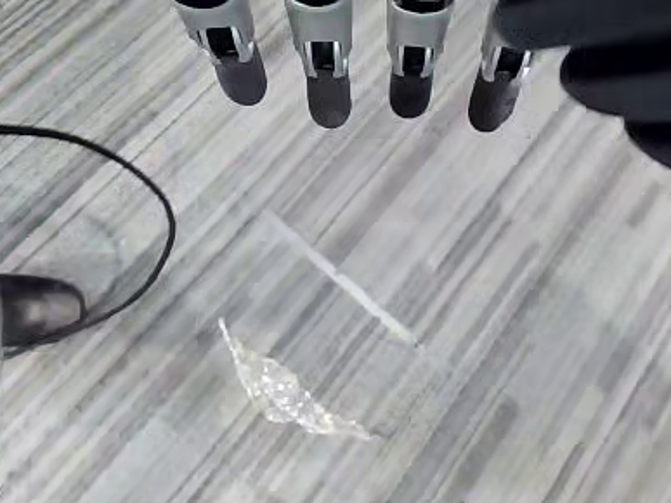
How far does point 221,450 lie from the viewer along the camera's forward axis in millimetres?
606

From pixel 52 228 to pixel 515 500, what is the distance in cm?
62.3

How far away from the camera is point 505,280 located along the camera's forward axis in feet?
2.275

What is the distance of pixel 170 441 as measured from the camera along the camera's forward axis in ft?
1.958

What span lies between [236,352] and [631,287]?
1.866ft

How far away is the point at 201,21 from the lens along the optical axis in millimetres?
139

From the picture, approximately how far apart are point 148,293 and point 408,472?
14.18 inches

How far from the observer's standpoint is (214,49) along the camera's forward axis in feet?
0.509

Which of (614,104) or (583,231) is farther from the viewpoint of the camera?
(583,231)

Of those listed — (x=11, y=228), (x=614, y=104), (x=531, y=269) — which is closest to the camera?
(x=614, y=104)

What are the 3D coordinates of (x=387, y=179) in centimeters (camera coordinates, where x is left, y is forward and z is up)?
(-6.7, 66.6, 9.2)

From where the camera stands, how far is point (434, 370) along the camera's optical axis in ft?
2.174

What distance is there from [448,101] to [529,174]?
159 mm

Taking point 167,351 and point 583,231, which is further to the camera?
point 583,231

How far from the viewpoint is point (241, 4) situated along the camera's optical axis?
0.141 metres

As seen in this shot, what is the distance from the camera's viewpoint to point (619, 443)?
2.346 feet

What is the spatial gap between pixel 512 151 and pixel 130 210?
48.3cm

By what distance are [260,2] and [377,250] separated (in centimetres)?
33.3

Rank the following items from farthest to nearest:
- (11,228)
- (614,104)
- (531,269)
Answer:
(531,269) → (11,228) → (614,104)

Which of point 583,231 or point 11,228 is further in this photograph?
point 583,231

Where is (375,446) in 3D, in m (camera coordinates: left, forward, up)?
(-0.050, 0.641, -0.229)

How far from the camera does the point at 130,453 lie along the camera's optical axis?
58.9cm

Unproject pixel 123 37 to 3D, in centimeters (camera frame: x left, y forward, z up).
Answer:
(22.5, 60.8, 23.4)
